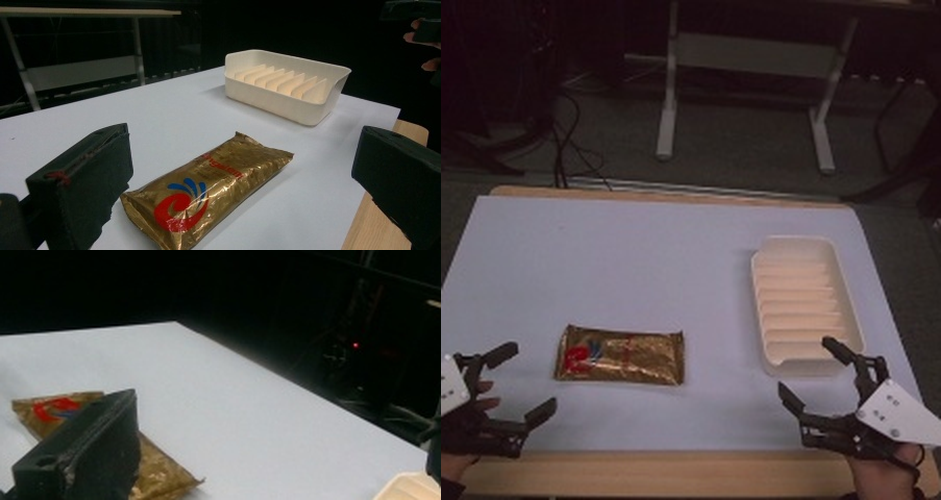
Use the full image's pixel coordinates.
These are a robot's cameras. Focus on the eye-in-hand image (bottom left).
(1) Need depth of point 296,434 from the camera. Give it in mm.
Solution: 473 mm
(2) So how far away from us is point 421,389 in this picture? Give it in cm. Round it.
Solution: 190 cm
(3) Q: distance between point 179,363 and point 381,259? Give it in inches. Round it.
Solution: 64 in
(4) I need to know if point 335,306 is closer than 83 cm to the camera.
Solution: no
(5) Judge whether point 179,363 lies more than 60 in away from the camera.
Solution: no
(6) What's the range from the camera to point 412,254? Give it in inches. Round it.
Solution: 70 in
